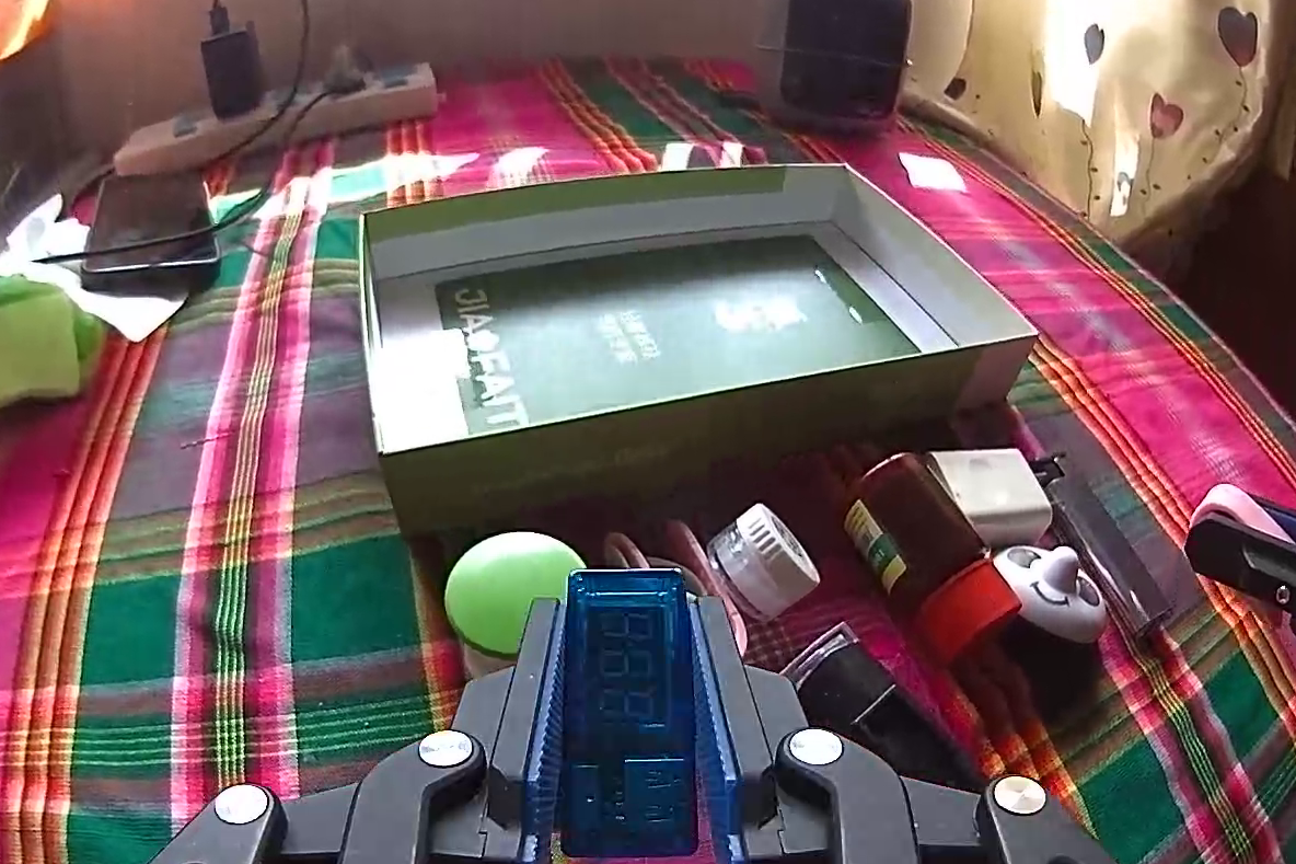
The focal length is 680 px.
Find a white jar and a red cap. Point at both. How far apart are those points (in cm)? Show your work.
White jar: at (763, 564), depth ≈ 16.4 cm
Red cap: at (967, 611), depth ≈ 15.5 cm
Gap in the image plane ≈ 5.6 cm
Depth gap = 16.4 - 15.5 = 0.9 cm
Distance = √(gap in the image plane² + depth gap²) = √(5.6² + 0.9²) = 5.7 cm
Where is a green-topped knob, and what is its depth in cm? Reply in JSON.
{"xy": [502, 582], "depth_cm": 15.1}
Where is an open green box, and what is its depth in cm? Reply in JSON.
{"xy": [710, 422], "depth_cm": 19.7}
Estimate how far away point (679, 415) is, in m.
0.189
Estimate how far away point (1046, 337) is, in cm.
29.0
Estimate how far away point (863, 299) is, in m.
0.293
